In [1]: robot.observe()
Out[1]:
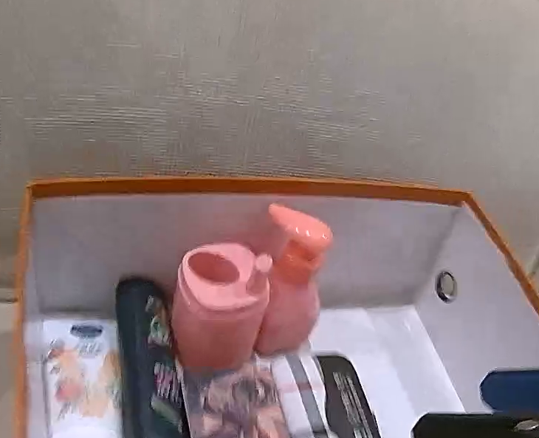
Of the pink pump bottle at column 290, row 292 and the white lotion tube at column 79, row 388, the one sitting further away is the pink pump bottle.
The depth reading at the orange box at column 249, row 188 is 32.8 centimetres.
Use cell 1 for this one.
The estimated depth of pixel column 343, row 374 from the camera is 34.9 centimetres.
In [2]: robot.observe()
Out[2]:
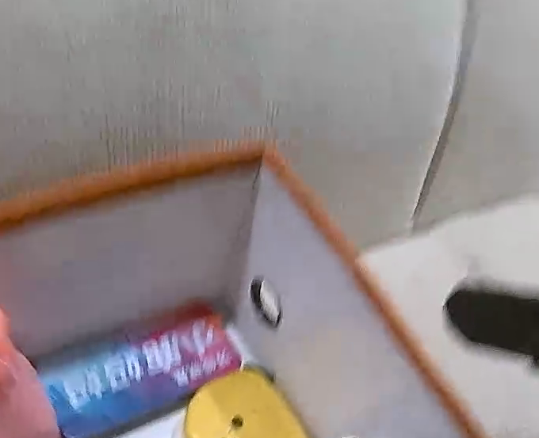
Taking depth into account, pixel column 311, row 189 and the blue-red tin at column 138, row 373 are 16.8 centimetres apart.
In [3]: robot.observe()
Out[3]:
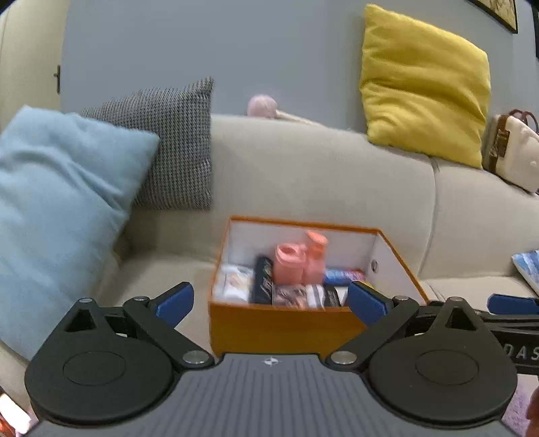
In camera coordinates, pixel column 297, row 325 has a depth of 27.5 centimetres.
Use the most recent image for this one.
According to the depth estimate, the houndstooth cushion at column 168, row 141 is 40.6 centimetres from the camera.
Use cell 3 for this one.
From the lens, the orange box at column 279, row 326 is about 27.5 centimetres away.
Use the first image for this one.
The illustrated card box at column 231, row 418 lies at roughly 30.1 centimetres from the camera.
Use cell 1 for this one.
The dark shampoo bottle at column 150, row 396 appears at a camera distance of 28.7 centimetres.
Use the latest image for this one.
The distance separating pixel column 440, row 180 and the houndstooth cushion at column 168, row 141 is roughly 61.4 centimetres.
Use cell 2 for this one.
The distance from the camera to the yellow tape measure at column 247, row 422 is 24.3 centimetres.
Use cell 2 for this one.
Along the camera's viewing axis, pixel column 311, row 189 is 37.0 centimetres out.
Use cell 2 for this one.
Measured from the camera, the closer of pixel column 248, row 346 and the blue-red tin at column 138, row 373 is the blue-red tin at column 138, row 373.
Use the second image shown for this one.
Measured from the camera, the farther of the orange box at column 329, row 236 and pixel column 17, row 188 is pixel column 17, row 188.
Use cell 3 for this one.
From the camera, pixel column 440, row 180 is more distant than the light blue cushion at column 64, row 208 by 24.3 centimetres.
